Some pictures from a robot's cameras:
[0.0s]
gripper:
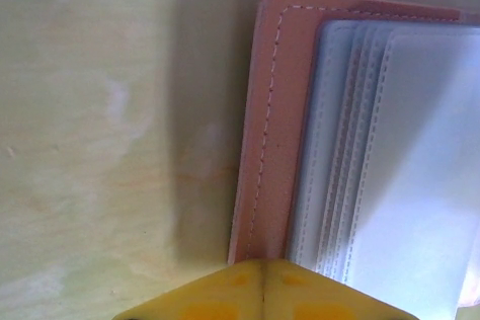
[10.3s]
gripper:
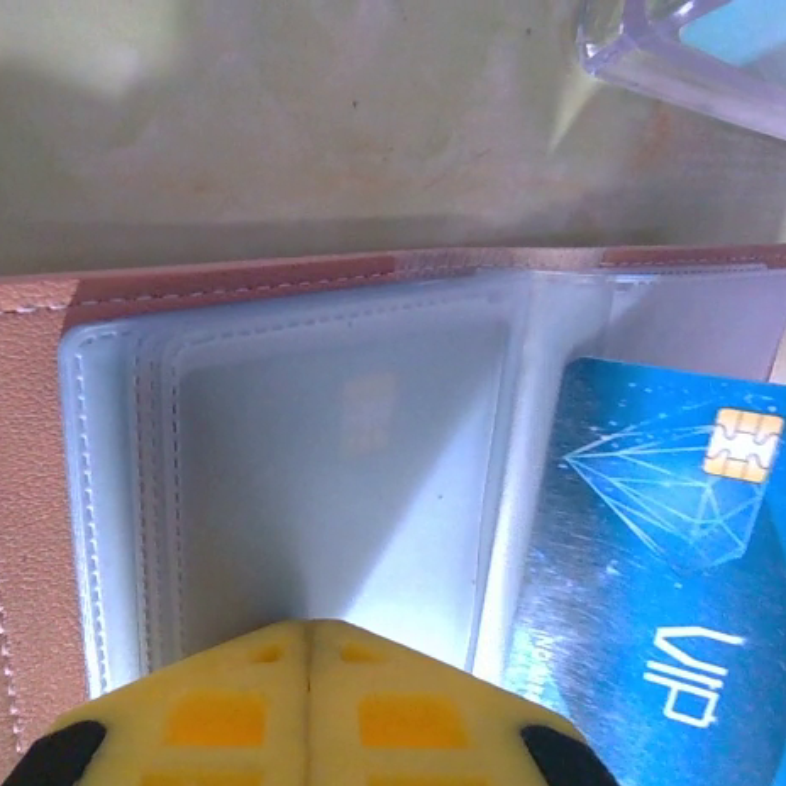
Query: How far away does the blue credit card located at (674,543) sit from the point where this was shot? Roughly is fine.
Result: 0.10 meters or so.
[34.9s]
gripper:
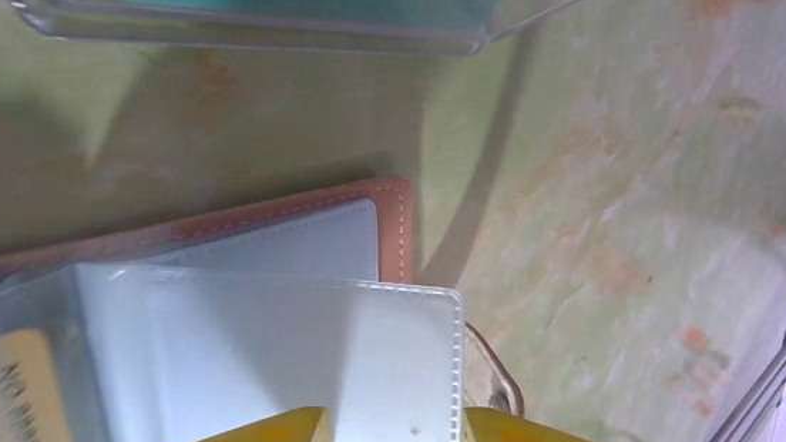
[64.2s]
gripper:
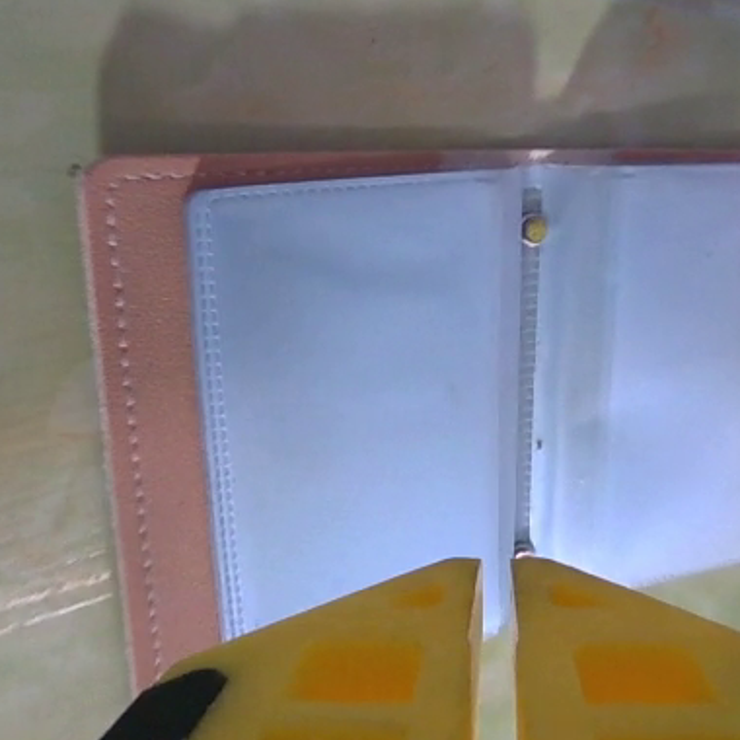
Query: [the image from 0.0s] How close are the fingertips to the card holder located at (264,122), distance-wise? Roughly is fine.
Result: Around 0.04 meters, I'd say.
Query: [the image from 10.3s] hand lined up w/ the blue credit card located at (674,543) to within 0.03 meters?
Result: No.
